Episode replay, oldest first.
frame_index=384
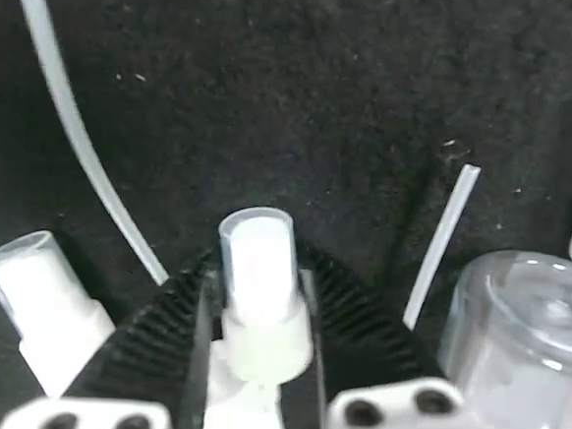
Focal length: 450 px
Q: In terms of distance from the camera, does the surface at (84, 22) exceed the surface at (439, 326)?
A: No.
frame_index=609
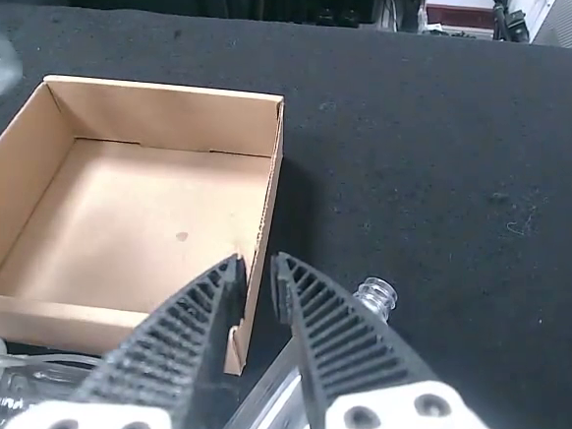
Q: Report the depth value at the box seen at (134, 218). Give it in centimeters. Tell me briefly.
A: About 29.0 centimetres from the camera.
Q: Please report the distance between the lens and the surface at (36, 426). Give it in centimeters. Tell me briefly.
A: The camera is 7.4 centimetres from the surface at (36, 426).
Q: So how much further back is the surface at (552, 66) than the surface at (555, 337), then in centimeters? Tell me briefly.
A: About 12.0 centimetres further away.
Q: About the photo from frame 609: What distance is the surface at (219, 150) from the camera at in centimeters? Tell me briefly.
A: Roughly 32.2 centimetres.
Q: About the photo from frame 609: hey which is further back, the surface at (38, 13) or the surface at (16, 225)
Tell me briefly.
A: My answer is the surface at (38, 13).
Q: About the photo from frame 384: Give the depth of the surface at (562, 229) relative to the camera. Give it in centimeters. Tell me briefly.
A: Approximately 11.6 centimetres.
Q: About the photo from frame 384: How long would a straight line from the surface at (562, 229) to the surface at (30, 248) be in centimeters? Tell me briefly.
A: ~13.6 centimetres
